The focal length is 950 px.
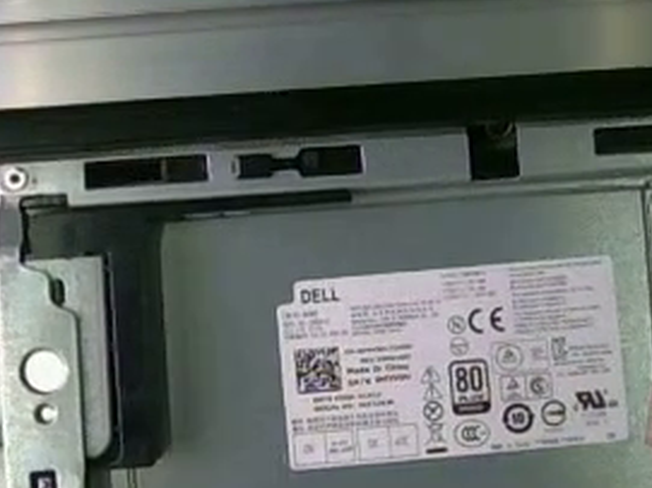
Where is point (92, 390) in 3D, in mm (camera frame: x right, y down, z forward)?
(-50, 31, 198)

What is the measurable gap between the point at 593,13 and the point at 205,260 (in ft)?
0.80

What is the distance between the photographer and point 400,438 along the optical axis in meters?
0.22

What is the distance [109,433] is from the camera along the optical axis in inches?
7.81

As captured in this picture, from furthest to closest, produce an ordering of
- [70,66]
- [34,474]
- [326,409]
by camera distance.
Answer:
[70,66]
[326,409]
[34,474]

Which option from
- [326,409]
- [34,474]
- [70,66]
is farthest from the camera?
[70,66]

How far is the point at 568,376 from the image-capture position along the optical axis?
22.0 centimetres

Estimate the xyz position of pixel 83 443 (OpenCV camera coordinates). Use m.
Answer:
(-0.051, 0.042, 0.196)

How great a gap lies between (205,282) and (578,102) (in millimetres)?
91

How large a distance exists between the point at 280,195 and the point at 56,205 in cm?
4.9

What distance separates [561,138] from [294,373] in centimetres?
7.9

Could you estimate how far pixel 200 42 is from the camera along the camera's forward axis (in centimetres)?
37.9

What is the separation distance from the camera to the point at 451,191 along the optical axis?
21.7cm

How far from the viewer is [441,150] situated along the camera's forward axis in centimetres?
21.1

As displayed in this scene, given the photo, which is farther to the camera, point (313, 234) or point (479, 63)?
point (479, 63)

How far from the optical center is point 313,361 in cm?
21.5

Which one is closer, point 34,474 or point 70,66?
point 34,474

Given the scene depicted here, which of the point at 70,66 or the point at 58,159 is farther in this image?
the point at 70,66

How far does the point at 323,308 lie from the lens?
0.709 ft

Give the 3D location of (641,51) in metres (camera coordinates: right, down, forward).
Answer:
(0.126, -0.077, 0.393)

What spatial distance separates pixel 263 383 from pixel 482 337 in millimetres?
51

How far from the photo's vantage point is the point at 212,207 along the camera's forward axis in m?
0.21

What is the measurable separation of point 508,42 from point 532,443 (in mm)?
213
